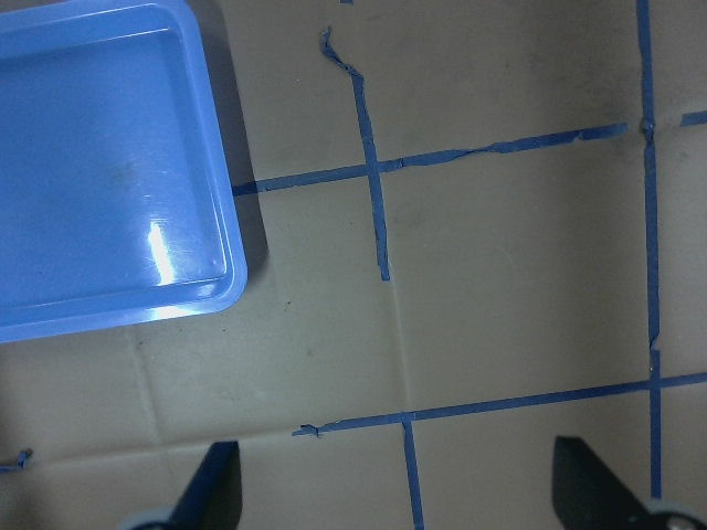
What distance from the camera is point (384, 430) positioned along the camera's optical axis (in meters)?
0.51

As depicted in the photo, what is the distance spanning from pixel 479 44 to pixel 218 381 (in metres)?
0.39

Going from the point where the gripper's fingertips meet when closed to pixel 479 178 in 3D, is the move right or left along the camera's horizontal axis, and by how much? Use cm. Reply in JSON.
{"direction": "right", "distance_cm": 9.7}

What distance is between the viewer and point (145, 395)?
50.3 centimetres

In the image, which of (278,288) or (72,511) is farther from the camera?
(72,511)

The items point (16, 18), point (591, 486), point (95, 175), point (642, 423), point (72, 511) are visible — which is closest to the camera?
point (591, 486)

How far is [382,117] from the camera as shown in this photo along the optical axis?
1.450ft

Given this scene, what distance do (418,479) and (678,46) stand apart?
1.502ft

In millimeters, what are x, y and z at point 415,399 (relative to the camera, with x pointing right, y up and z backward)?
(58, -130, -498)

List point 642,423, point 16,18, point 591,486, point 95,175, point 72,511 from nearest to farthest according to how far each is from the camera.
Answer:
point 591,486
point 16,18
point 95,175
point 642,423
point 72,511

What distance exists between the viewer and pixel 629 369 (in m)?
0.49

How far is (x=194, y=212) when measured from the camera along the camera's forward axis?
0.46m

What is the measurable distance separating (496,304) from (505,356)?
0.05 m

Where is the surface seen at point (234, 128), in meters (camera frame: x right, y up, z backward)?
(-0.105, 0.118, -0.446)

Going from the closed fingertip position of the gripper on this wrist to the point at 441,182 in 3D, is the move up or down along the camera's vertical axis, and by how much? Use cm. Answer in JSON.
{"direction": "up", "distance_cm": 13.0}

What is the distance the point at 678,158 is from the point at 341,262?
30.8 cm

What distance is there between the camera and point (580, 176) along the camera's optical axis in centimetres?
45.0

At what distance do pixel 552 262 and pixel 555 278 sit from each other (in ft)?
0.05

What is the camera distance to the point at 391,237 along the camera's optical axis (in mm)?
464

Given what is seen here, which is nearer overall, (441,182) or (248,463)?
(441,182)

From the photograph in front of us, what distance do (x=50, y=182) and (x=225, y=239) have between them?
0.564ft

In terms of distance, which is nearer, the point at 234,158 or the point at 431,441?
the point at 234,158

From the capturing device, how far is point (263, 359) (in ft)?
1.61

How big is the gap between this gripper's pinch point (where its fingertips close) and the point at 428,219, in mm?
320

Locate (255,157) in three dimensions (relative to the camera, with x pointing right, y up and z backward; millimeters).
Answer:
(-88, 95, -451)

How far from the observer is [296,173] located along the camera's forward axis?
1.487ft

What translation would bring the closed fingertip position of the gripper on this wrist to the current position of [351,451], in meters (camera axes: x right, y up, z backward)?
(-0.016, -0.128, -0.351)
